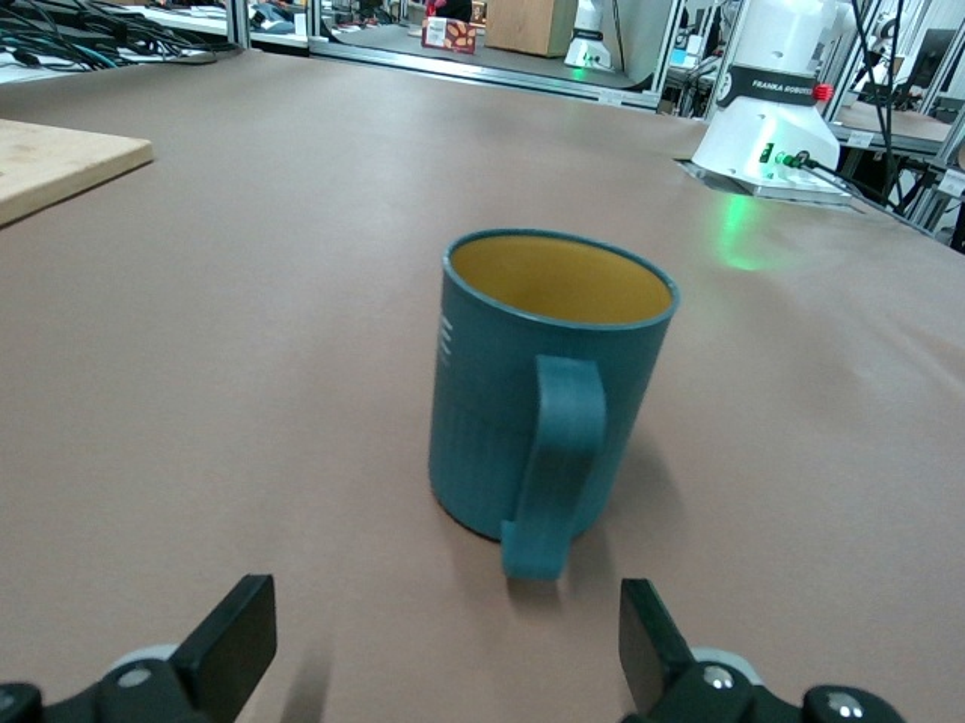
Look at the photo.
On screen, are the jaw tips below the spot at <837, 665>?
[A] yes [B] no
[B] no
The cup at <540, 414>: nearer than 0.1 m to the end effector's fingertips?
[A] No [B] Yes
[B] Yes
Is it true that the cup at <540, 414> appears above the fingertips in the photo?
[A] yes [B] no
[A] yes
